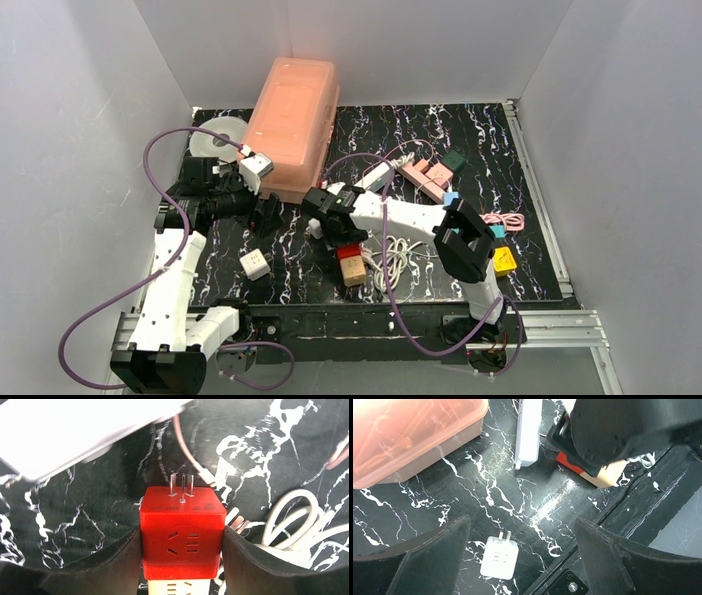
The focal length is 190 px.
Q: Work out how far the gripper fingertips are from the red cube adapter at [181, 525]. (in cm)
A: 2.0 cm
